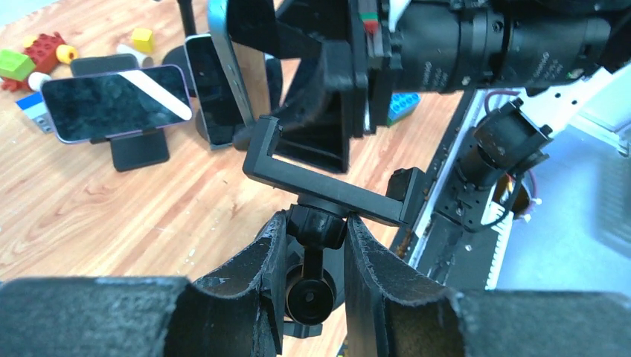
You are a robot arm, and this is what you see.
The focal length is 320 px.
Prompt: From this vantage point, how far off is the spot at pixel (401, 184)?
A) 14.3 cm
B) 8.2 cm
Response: A) 14.3 cm

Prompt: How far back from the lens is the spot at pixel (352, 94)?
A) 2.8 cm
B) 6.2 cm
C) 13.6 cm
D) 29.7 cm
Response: C) 13.6 cm

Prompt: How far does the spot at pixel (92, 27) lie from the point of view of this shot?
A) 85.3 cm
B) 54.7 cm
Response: B) 54.7 cm

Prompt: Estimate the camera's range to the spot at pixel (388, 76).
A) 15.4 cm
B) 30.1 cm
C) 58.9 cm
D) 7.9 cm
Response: A) 15.4 cm

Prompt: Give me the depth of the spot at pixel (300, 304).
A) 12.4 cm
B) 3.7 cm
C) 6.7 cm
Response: A) 12.4 cm

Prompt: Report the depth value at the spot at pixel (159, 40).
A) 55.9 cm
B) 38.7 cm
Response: A) 55.9 cm

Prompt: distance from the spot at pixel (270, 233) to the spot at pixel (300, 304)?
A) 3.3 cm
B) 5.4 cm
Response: A) 3.3 cm

